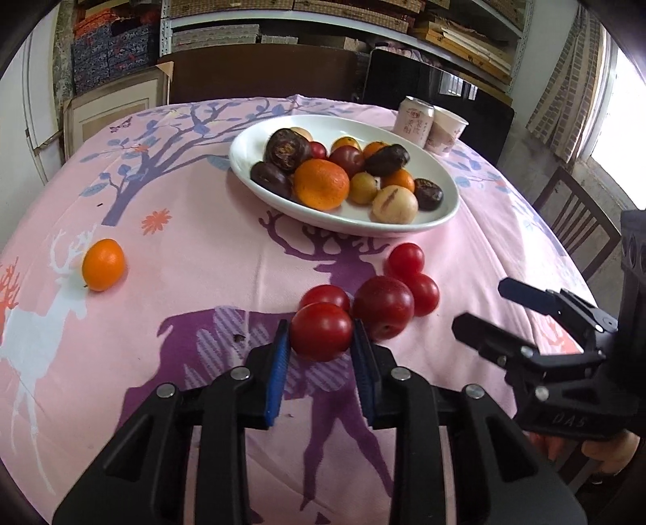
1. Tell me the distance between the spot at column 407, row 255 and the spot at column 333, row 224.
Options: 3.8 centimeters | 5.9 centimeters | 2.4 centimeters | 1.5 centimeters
5.9 centimeters
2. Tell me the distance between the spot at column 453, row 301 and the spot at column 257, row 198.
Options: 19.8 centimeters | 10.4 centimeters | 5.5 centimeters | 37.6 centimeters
19.8 centimeters
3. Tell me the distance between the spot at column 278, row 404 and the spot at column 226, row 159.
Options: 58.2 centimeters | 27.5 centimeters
27.5 centimeters
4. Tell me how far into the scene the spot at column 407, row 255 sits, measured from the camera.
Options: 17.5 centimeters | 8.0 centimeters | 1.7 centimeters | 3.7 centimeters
17.5 centimeters
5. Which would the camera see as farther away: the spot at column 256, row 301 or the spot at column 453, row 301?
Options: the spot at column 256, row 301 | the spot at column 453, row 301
the spot at column 453, row 301
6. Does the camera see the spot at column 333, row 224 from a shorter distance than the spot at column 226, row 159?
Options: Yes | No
Yes
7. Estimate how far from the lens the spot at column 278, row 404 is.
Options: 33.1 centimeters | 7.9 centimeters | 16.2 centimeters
7.9 centimeters
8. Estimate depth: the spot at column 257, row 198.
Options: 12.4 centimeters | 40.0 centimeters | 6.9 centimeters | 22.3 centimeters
22.3 centimeters
